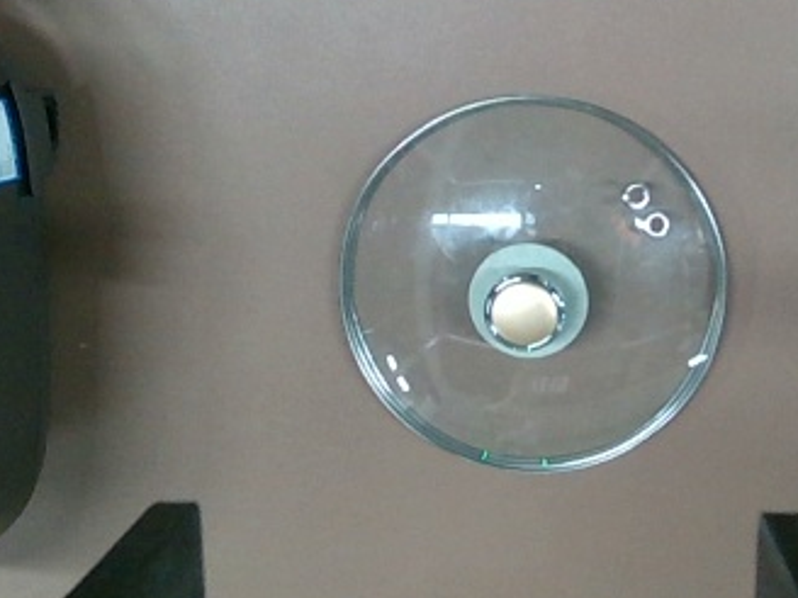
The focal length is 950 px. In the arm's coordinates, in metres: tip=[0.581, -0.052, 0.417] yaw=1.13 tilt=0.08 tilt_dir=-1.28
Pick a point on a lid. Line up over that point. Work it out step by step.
Lid: at (536, 263)
Where the gripper would land: (564, 211)
Gap right in the picture ≈ -0.015 m
Gap up in the picture ≈ -0.024 m
Picture right, in the arm's axes = (cos(yaw), sin(yaw)) = (cos(1.13), sin(1.13)) = (0.427, 0.904)
Picture up, in the arm's axes = (-sin(yaw), cos(yaw)) = (-0.904, 0.427)
Move = gap right * picture right + gap up * picture up = -0.015 * (0.427, 0.904) + (-0.024) * (-0.904, 0.427) = (0.015, -0.024) m
New position = tip + move = (0.581, -0.052) + (0.015, -0.024) = (0.596, -0.076) m
Length of the move = sqrt(0.015^2 + (-0.024)^2) = 0.028 m
Already lined up (within 0.02 m)? 0.028 >= 0.02, so no
